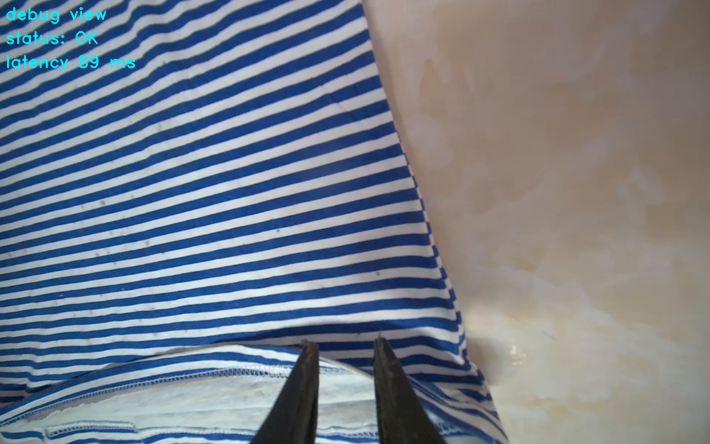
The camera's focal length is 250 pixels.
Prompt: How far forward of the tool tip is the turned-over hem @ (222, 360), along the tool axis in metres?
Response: 0.036 metres.

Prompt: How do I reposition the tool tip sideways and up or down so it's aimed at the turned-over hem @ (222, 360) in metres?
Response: Left 0.073 metres, down 0.055 metres.

